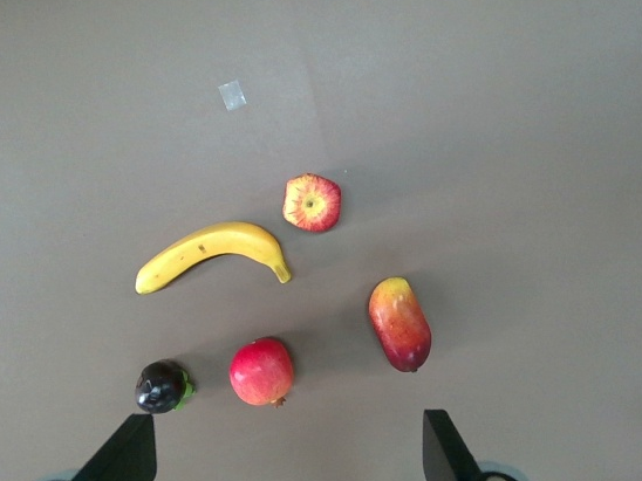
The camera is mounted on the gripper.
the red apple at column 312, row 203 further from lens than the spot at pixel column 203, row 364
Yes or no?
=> No.
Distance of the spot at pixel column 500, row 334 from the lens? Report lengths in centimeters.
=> 59.5 centimeters.
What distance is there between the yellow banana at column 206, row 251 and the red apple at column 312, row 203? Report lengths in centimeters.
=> 13.9 centimeters.
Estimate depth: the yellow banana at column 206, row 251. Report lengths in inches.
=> 21.0 inches.
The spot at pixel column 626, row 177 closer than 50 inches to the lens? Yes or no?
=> Yes.
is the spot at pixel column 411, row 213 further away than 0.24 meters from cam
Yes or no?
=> Yes.
